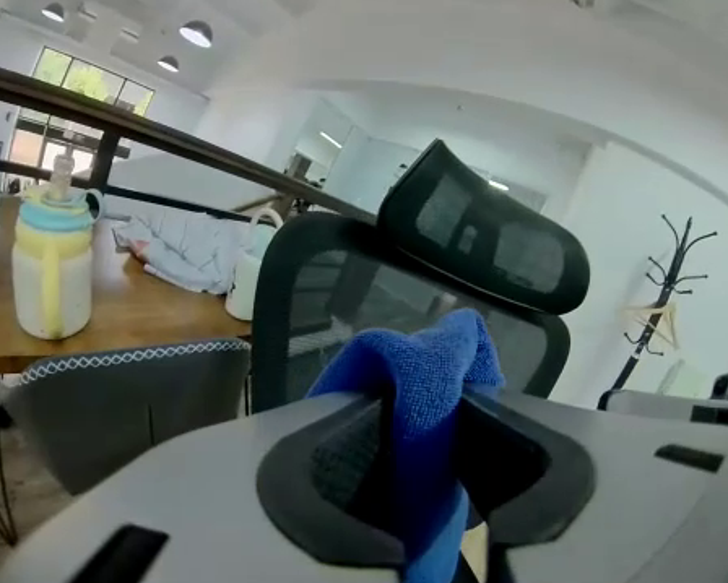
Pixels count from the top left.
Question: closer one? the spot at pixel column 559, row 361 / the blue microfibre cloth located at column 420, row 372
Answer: blue microfibre cloth located at column 420, row 372

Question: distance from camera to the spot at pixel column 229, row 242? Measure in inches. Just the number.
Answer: 22.1

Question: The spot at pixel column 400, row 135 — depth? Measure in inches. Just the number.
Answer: 139.9

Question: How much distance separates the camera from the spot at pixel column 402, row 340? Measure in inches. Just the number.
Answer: 3.6

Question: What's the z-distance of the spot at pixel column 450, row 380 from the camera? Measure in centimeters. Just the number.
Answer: 8.1

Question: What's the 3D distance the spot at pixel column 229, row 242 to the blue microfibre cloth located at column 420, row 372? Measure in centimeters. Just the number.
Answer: 60.1

